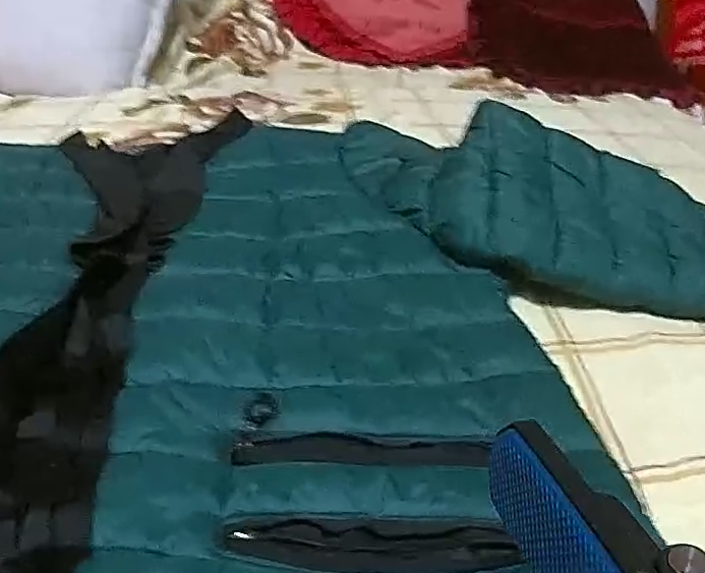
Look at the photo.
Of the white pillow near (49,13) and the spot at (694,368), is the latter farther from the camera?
Nope.
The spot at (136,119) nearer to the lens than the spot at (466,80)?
Yep.
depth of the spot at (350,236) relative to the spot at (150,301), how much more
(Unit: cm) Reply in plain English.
Roughly 8.3 cm farther from the camera.
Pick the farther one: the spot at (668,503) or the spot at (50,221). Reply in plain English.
Looks like the spot at (50,221).
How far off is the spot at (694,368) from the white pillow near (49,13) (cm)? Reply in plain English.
That's roughly 88.1 cm.
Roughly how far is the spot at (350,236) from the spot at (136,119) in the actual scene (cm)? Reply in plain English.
It's about 38.7 cm.
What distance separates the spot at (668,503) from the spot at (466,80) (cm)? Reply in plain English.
Straight line: 82.9 cm.
